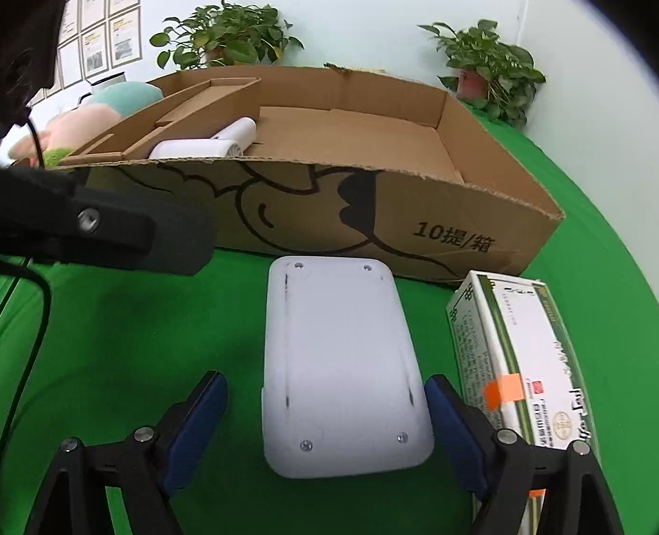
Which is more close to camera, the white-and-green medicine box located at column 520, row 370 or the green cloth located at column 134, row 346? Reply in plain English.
Looking at the white-and-green medicine box located at column 520, row 370 and the green cloth located at column 134, row 346, what sits nearer the lens is the white-and-green medicine box.
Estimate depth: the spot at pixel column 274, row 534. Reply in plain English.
The distance between the camera and the spot at pixel column 274, row 534 comes out to 7.2 centimetres.
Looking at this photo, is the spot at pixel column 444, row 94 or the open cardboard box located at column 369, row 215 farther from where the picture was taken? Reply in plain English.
Of the spot at pixel column 444, row 94 and the open cardboard box located at column 369, row 215, the camera is farther from the spot at pixel column 444, row 94.
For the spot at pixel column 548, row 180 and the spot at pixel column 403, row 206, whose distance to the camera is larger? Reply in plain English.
Between the spot at pixel column 548, row 180 and the spot at pixel column 403, row 206, the greater distance from the camera belongs to the spot at pixel column 548, row 180.
